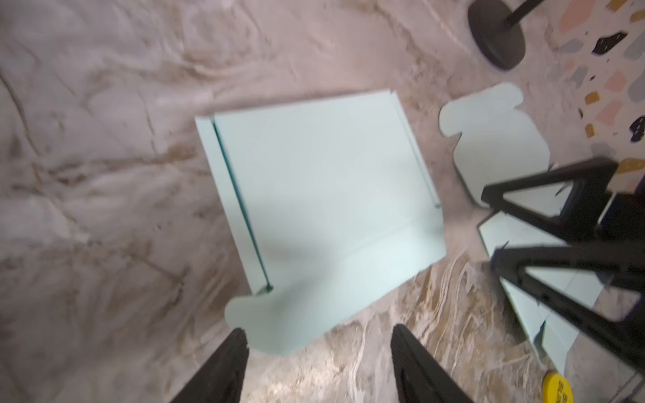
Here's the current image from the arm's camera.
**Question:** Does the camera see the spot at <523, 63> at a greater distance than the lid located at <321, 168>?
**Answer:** yes

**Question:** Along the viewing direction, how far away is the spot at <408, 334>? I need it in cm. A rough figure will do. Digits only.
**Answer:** 9

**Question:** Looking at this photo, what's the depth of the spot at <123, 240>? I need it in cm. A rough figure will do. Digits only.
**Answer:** 14

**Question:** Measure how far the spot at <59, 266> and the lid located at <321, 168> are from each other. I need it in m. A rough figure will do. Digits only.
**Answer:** 0.16

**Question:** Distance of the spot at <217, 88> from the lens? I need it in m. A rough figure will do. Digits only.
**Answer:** 0.18

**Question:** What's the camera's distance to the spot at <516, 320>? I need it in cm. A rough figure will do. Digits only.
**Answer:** 26

